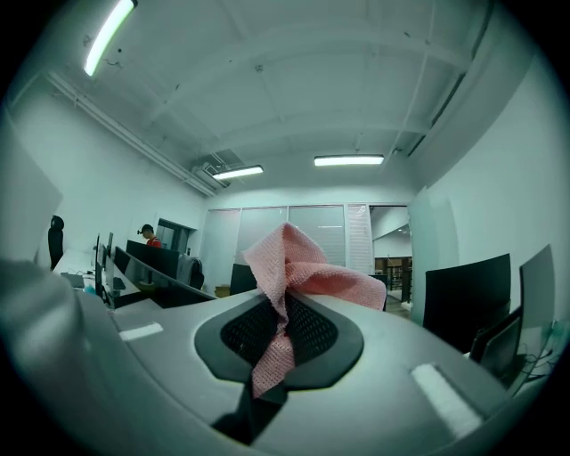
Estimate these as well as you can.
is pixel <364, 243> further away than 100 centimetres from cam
Yes
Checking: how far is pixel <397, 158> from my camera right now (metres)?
Approximately 2.498 metres
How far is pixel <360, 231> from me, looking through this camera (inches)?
Approximately 93.8 inches
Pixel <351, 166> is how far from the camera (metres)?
Approximately 2.749 metres
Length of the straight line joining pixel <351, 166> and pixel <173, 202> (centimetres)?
Approximately 425.9 centimetres
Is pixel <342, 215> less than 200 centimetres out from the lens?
No
